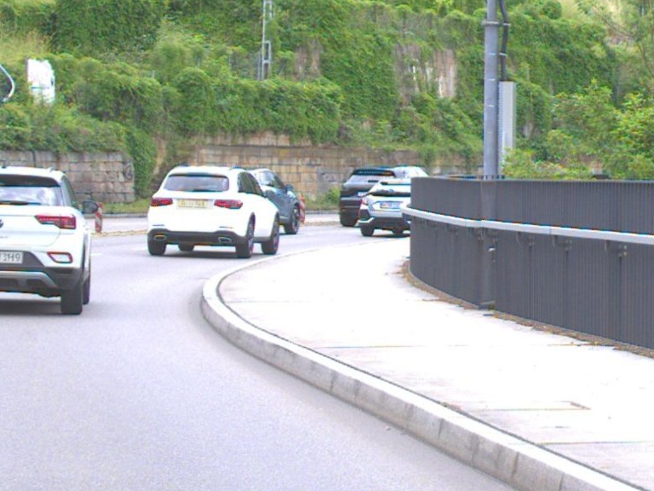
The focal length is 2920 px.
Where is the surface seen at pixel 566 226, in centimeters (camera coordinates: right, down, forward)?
(208, -17, 2537)

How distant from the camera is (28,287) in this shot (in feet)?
100

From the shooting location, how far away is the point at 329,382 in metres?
21.4

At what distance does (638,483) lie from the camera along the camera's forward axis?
12.9 m

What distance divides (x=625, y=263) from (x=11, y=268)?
28.0 feet

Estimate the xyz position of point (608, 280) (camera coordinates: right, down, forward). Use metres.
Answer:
(2.35, 0.29, 24.36)

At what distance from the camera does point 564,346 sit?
22.7 metres

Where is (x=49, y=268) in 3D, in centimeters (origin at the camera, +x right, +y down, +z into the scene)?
(-285, 24, 3016)

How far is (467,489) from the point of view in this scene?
1438 cm

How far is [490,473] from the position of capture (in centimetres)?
1503

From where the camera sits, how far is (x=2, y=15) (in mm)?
75955

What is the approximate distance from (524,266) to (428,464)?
42.1 feet

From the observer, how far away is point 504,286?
2973cm

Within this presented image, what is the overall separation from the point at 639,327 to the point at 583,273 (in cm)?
225

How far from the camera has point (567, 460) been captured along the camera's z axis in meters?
14.1

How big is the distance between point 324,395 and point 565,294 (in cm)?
671
